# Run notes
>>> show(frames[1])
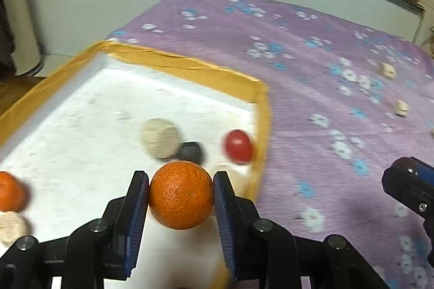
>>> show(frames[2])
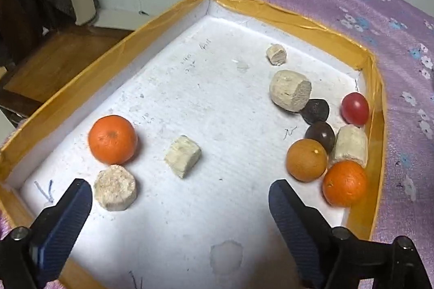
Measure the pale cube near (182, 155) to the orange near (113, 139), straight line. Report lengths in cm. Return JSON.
{"value_cm": 4.7}
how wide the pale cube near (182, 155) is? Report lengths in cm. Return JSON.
{"value_cm": 2.5}
